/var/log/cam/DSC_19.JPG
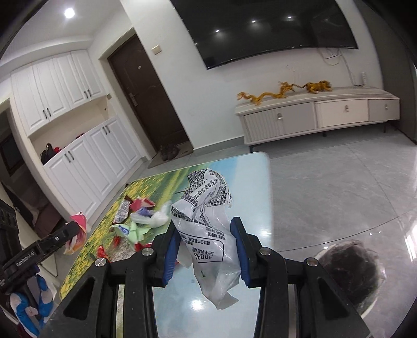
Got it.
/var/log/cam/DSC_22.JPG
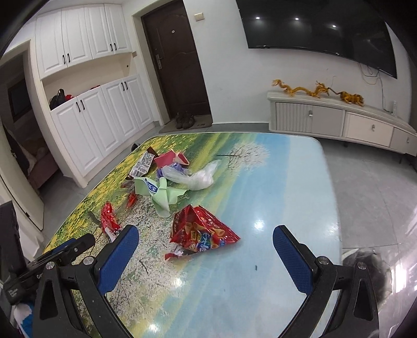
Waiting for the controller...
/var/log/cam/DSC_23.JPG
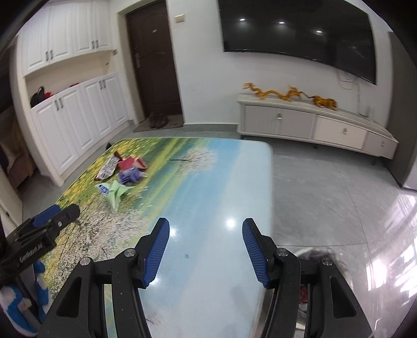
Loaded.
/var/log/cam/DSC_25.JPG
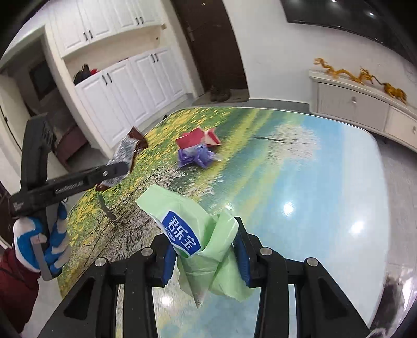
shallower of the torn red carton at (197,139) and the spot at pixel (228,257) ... The spot at pixel (228,257).
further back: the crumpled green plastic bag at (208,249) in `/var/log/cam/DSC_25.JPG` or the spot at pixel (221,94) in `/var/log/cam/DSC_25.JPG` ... The spot at pixel (221,94) in `/var/log/cam/DSC_25.JPG`.
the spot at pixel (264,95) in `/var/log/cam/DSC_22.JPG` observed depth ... 1.22 meters.
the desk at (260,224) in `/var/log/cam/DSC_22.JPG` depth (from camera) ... 0.21 meters.
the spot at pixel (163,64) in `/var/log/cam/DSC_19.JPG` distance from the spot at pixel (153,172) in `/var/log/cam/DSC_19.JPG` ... 1.31 meters.
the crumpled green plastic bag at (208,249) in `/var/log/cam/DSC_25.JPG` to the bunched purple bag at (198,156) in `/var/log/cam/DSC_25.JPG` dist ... 0.18 meters.
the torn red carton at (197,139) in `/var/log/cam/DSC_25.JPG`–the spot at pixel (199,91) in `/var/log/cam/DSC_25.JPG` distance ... 2.28 meters.
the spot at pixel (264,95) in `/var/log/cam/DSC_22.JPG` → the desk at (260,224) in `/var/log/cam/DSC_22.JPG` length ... 1.37 meters.
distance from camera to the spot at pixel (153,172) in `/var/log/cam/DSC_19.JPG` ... 2.00 meters.
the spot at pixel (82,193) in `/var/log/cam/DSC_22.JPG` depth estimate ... 1.33 meters.
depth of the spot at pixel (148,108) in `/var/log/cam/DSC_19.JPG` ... 2.17 meters.
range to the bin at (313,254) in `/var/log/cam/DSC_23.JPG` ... 0.34 meters.
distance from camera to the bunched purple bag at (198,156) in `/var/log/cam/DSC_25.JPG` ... 0.24 meters.
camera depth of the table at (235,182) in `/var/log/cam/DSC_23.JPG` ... 0.33 meters.
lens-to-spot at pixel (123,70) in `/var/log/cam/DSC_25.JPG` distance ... 1.29 meters.
